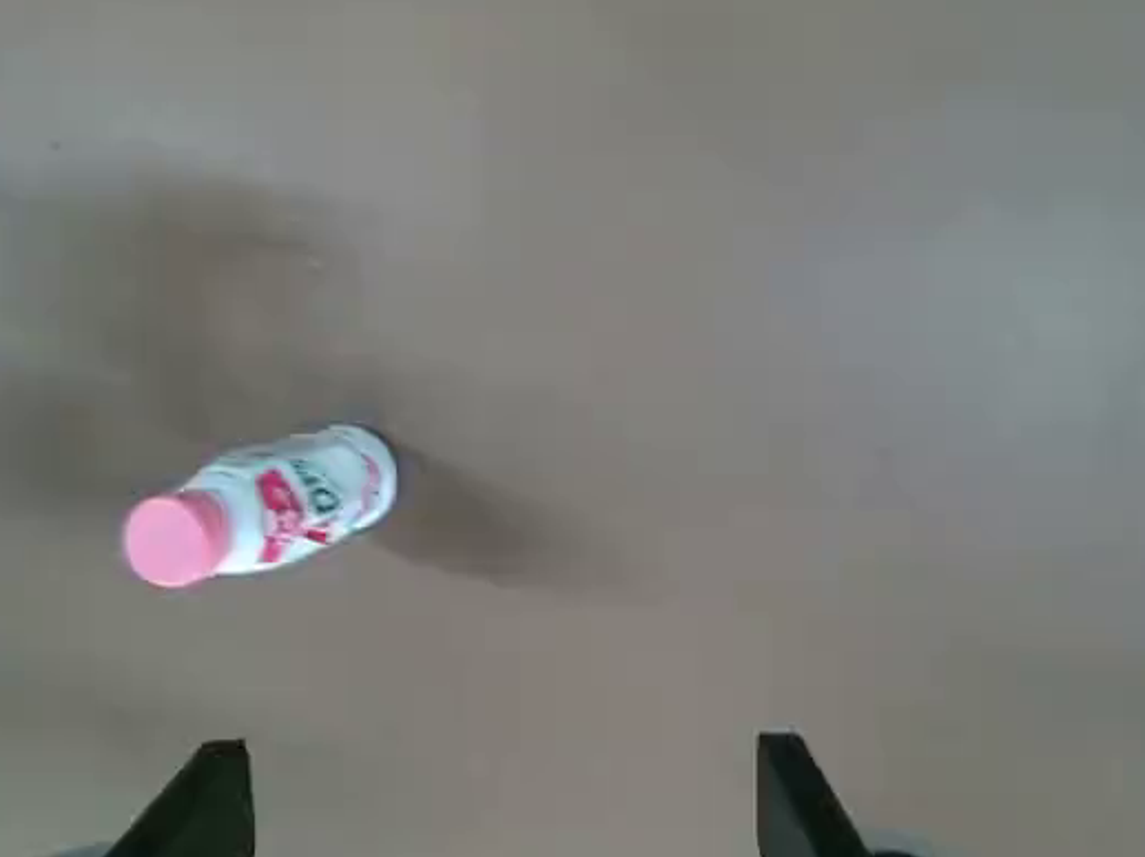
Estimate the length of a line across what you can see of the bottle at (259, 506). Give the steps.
Real size ≈ 6.0 cm
Endpoints: (245, 448), (275, 568)
Size in pixels = √((275 - 245)² + (568 - 448)²) = 124 px
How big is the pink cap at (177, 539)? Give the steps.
Real size ≈ 4.3 cm
Endpoints: (124, 549), (228, 530)
Size in pixels = √((228 - 124)² + (549 - 530)²) = 106 px
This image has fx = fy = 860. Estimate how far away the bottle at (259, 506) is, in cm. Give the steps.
Depth = focal length · real size / size in pixels = 860 · 6.0 / 124 = 41.6 cm
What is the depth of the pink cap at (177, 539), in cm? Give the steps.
Depth = focal length · real size / size in pixels = 860 · 4.3 / 106 = 34.9 cm
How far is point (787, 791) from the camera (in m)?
0.12
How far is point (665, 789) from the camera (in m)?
0.54
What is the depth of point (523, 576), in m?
0.54
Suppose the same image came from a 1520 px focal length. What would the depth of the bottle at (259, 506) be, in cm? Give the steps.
Depth = focal length · real size / size in pixels = 1520 · 6.0 / 124 = 73.5 cm
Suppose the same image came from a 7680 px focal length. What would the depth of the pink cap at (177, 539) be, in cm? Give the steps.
Depth = focal length · real size / size in pixels = 7680 · 4.3 / 106 = 311.5 cm
